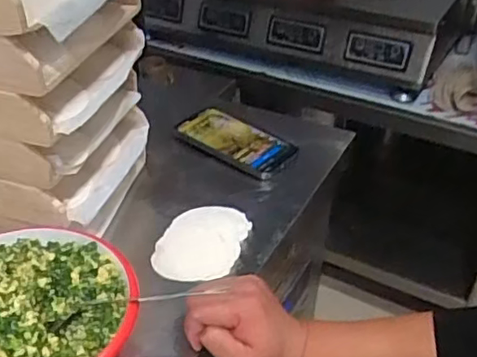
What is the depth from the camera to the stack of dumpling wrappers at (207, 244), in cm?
66.1
